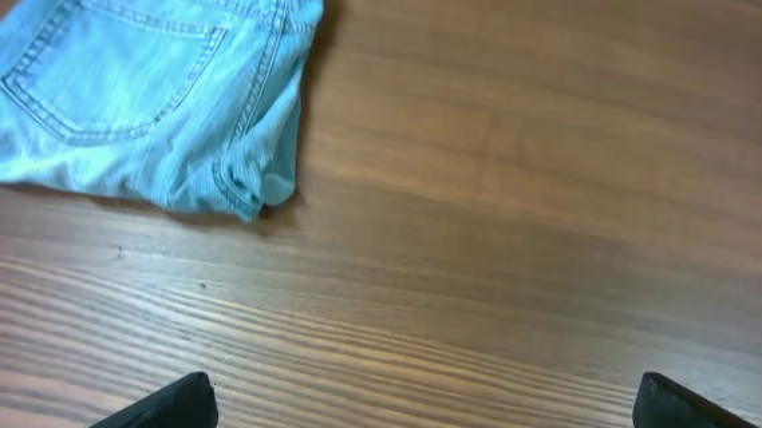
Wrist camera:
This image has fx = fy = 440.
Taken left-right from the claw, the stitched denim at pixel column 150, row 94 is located 8.4in left.
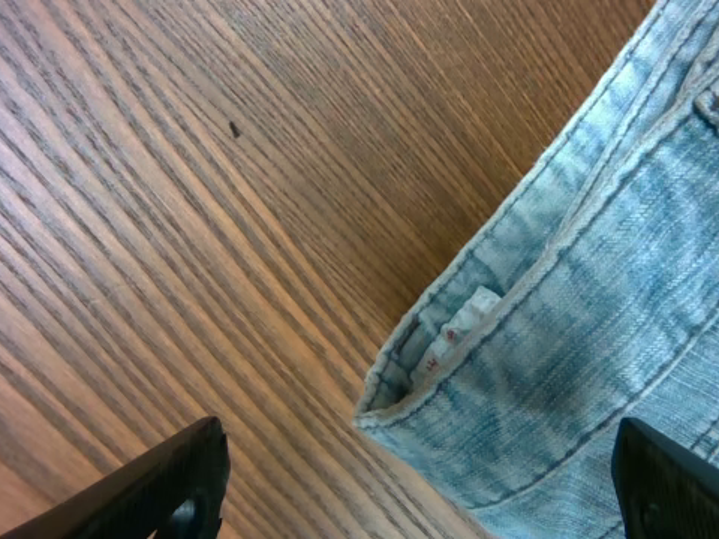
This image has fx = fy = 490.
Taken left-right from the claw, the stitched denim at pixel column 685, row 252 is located 3.1in right.
